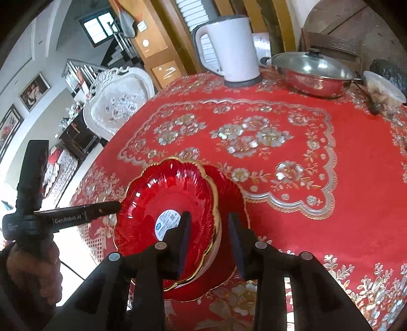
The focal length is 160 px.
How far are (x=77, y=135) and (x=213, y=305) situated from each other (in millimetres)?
3583

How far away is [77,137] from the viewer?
7.659 feet

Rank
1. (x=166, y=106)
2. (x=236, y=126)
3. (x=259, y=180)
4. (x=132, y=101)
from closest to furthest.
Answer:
(x=259, y=180) → (x=236, y=126) → (x=166, y=106) → (x=132, y=101)

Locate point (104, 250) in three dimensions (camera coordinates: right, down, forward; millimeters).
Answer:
(-228, 166, 259)

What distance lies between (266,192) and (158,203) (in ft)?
0.53

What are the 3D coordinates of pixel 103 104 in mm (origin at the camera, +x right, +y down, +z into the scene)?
(-639, -433, 727)

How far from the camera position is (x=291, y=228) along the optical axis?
0.605 feet

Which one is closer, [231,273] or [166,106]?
[231,273]

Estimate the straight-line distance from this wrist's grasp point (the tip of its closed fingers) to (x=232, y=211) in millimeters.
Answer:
56

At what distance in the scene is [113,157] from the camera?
18.13 inches

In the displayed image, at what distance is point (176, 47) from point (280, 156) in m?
1.16

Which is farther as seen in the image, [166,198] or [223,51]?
[223,51]

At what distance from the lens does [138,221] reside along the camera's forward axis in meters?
0.20

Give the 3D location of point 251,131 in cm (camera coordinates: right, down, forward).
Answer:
(9.3, -9.1, 31.3)

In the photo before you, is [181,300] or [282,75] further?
[282,75]

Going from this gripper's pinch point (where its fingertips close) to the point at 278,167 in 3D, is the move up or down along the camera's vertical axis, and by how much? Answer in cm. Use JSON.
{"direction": "up", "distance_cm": 4.9}

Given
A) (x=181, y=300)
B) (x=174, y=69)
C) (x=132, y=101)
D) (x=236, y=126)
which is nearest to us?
(x=181, y=300)

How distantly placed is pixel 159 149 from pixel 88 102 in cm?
75.5

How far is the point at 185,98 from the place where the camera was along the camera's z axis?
52.3 centimetres

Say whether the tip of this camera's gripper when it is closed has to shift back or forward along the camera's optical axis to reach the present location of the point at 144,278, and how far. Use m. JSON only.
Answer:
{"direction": "back", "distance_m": 0.074}

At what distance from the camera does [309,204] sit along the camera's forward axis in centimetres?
19.2

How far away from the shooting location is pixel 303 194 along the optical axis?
20.4cm

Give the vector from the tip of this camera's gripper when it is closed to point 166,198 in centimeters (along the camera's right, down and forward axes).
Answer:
(-5.6, -0.6, 7.4)

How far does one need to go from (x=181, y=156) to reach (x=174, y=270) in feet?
0.94

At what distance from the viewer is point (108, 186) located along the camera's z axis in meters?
0.38

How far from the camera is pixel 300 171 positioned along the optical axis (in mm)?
226

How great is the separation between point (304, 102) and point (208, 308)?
0.48m
